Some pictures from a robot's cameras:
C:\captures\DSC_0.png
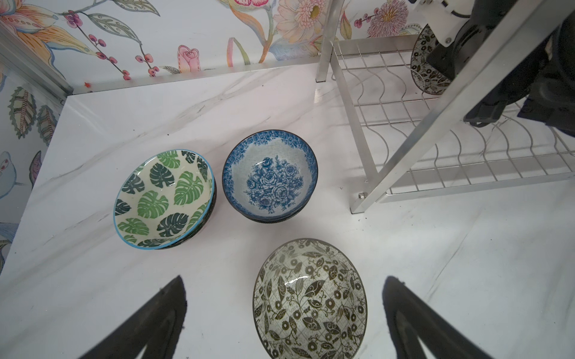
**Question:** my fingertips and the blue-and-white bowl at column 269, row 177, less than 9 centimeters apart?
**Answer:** no

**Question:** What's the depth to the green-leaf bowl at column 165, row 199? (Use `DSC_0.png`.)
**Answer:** about 28.4 centimeters

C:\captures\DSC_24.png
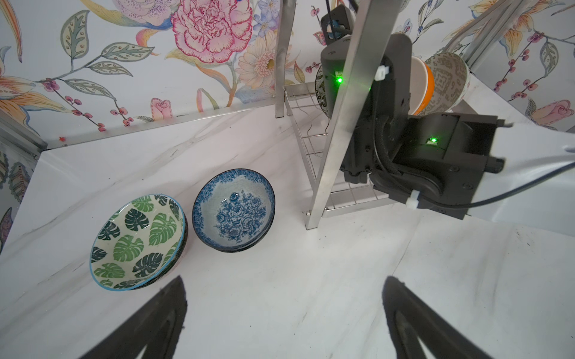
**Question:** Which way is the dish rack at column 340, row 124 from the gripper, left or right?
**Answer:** right

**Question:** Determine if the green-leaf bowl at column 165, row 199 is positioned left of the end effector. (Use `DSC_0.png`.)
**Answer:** yes

